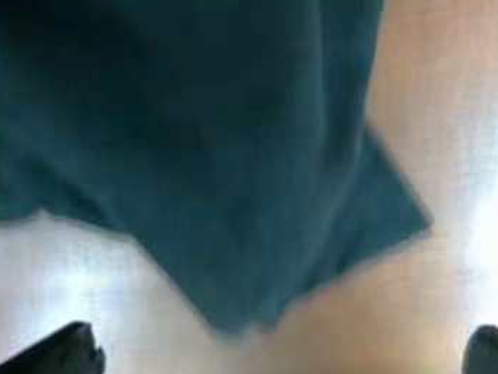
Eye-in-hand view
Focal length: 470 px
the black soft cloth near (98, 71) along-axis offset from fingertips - 0.116m
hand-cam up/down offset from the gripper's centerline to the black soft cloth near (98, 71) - 0.032m up
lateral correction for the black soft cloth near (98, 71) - 0.074m to the left
